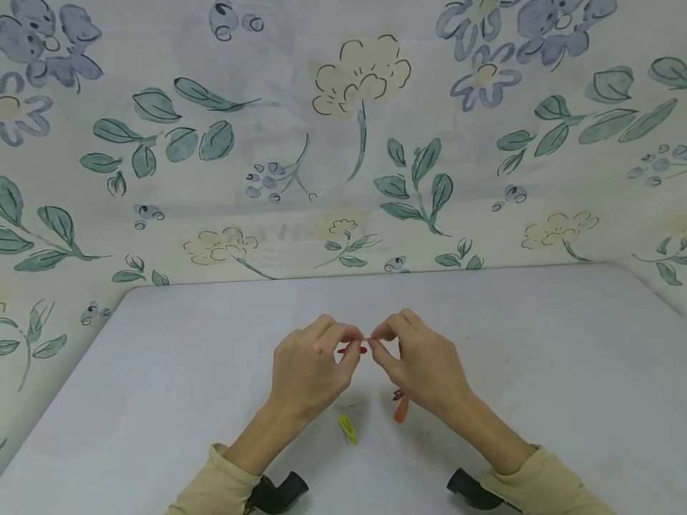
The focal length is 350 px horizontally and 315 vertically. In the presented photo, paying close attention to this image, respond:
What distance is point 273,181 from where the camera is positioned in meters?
0.550

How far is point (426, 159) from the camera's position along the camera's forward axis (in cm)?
53.9

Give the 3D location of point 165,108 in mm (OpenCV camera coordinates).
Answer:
(-241, -224, 466)

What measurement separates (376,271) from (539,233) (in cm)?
31.4

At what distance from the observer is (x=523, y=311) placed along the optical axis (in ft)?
2.028

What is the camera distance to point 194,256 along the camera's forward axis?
64.3 centimetres

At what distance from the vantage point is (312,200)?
57.6 cm

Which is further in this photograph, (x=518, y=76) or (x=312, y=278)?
(x=312, y=278)

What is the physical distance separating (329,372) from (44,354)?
1.537 ft

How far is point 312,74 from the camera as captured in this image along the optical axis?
44.8cm

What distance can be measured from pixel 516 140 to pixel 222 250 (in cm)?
53.1

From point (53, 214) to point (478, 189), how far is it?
2.192 ft

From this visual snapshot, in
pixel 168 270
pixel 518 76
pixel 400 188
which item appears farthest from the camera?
pixel 168 270

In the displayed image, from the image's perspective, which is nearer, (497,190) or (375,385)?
(375,385)

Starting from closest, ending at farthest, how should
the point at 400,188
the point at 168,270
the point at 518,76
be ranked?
the point at 518,76 < the point at 400,188 < the point at 168,270

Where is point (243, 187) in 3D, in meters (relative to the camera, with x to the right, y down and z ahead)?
(-0.161, -0.123, 0.553)

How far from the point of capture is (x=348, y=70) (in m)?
0.447

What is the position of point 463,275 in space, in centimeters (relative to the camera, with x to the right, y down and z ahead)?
(24.2, 4.1, 70.0)

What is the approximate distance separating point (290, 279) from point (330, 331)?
1.177ft

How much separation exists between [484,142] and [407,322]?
338mm

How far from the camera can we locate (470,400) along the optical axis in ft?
1.164

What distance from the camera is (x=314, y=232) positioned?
2.030 ft

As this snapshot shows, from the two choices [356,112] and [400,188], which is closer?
[356,112]
